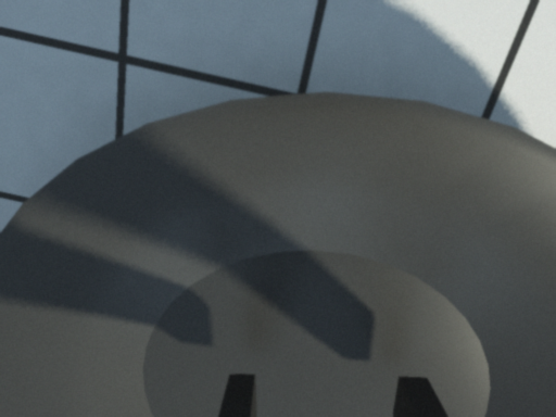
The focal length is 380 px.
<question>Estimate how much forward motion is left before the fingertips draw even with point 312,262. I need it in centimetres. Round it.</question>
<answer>1 centimetre forward.</answer>
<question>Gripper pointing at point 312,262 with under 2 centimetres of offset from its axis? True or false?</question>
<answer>false</answer>
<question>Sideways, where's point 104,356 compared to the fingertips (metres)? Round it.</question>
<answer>0.06 metres left, roughly.</answer>
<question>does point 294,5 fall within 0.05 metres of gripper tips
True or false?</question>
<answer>false</answer>
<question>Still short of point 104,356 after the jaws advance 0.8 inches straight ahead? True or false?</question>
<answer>false</answer>
